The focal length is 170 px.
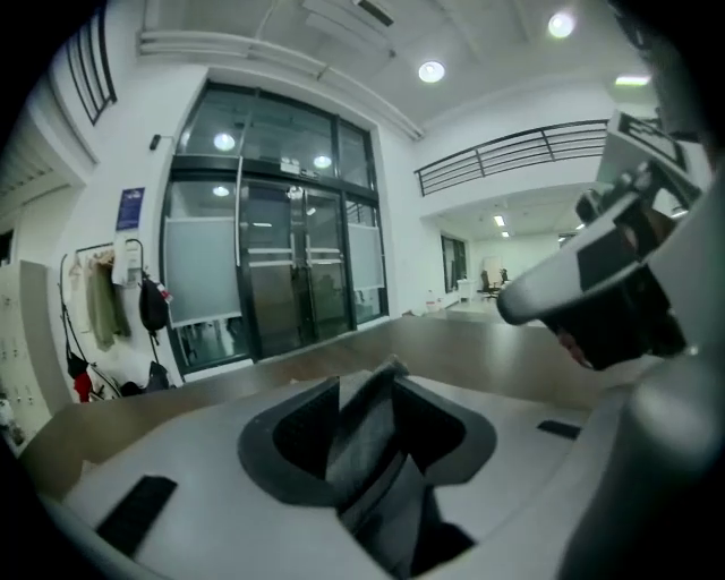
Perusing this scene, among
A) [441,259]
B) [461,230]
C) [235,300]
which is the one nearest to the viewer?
[235,300]

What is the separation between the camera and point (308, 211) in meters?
2.38

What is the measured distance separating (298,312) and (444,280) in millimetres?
4397

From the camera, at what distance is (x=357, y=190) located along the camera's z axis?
288.7cm

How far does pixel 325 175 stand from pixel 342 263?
5.218ft

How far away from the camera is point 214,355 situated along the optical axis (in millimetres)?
1629

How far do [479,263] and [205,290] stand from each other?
783.3cm

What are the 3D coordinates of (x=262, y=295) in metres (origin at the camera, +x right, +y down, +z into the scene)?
(-1.319, 0.036, 1.996)

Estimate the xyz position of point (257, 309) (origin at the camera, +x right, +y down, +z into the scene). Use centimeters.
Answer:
(-136.9, 22.3, 196.2)

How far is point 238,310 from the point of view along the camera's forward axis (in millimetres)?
1814

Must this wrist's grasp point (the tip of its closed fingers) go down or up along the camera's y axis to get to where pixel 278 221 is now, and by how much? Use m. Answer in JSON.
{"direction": "up", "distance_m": 1.019}

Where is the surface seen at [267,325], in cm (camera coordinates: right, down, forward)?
(-128.0, 43.9, 205.0)

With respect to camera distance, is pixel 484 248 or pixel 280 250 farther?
pixel 484 248

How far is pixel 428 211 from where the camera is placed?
11.918 feet

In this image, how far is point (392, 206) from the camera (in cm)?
319.2

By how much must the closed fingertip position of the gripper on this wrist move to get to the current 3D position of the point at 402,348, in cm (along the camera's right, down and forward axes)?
(8.8, 9.2, 31.7)

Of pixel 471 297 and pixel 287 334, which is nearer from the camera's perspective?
pixel 287 334

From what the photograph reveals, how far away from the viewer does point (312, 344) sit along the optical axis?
8.117 feet

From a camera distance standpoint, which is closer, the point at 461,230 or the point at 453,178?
the point at 453,178

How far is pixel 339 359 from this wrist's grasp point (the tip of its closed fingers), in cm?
31.6

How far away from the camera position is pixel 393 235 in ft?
10.52

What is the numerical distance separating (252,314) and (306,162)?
8.137ft

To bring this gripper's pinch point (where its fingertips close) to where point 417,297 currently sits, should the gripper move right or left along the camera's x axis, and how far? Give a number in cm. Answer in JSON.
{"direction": "right", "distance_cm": 114.9}

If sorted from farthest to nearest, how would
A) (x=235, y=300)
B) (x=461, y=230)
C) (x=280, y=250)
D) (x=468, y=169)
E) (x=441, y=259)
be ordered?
1. (x=461, y=230)
2. (x=441, y=259)
3. (x=468, y=169)
4. (x=280, y=250)
5. (x=235, y=300)

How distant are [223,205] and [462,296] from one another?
21.641 ft

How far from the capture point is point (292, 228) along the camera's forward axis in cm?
222.9

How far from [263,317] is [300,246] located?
1108 millimetres
